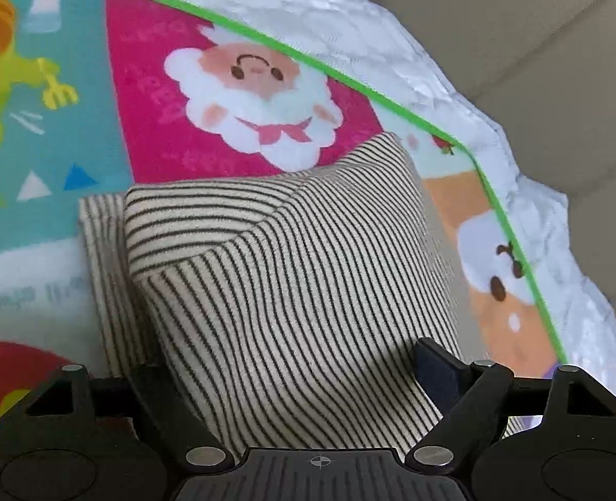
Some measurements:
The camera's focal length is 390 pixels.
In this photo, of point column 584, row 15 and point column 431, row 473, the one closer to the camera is point column 431, row 473.
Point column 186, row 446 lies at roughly 65 mm from the camera.
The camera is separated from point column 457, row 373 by 109 mm.
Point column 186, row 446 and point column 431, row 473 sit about 45 mm from each other.
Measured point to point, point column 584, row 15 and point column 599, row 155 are 185 mm apart.
